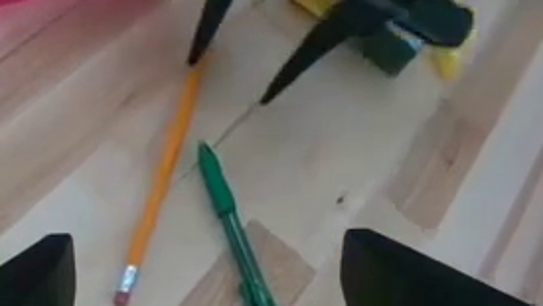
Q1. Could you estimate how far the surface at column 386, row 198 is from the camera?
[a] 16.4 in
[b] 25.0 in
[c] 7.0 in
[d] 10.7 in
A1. a

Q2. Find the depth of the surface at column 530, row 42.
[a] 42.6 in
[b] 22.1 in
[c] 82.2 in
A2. b

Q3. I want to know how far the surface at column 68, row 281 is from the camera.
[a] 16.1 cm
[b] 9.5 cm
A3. b

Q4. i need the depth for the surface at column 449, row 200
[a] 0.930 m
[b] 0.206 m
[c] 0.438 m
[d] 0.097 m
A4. c

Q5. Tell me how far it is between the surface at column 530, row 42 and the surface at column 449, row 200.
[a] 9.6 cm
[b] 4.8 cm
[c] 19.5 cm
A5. c

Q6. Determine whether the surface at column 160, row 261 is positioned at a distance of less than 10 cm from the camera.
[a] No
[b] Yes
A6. a

